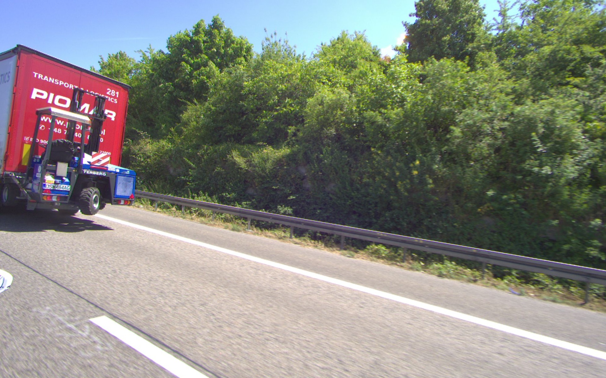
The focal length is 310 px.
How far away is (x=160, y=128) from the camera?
23.8 m

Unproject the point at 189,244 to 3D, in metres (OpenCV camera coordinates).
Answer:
(-2.85, 1.13, 7.73)

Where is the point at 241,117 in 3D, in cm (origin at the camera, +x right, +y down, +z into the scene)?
(-393, -484, 1961)

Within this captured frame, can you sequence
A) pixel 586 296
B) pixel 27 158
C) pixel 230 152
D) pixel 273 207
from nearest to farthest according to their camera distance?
pixel 27 158
pixel 586 296
pixel 273 207
pixel 230 152

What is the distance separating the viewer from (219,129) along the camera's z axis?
64.0 ft

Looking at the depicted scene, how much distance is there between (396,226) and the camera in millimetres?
11405

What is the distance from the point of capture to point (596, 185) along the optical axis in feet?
32.5

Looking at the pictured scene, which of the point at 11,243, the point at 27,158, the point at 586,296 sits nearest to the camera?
the point at 11,243

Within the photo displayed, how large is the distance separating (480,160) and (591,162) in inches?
113

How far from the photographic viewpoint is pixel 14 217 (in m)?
8.51

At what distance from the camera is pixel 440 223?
10.6 m

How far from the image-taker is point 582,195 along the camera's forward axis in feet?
30.6

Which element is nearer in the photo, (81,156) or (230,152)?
(81,156)

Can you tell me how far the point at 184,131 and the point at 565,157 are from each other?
19878 mm

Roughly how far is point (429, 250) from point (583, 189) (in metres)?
5.49

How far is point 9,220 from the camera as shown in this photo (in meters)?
8.03

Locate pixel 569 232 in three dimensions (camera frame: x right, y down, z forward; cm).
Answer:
(771, 98, 906)

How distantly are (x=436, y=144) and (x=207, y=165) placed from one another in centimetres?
1210

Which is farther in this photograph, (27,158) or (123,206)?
(123,206)

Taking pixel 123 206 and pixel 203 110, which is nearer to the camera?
pixel 123 206

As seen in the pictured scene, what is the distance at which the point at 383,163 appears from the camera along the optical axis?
38.9ft

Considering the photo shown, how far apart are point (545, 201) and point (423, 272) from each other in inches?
195

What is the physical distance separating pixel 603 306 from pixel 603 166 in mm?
4685
